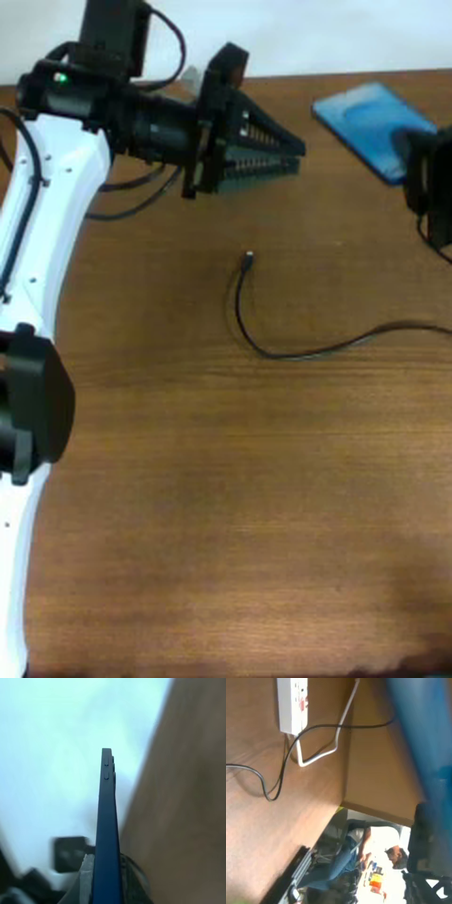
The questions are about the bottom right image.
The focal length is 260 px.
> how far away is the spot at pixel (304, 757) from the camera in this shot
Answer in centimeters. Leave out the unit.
58.7
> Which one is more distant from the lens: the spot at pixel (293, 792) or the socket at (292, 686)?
spot at pixel (293, 792)
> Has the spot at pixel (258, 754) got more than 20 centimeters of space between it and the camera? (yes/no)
Yes
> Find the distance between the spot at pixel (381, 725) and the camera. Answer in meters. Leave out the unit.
0.809
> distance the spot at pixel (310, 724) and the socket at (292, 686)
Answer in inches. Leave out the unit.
5.9
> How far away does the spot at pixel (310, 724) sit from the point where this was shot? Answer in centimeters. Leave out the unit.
57.7
